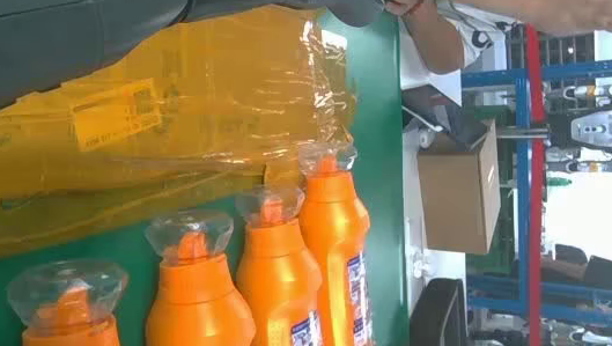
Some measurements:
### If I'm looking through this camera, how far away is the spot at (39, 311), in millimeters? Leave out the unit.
255

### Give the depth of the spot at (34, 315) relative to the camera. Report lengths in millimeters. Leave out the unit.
255

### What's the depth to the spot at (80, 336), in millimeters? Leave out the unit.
263

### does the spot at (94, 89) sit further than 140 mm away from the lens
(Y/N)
Y.

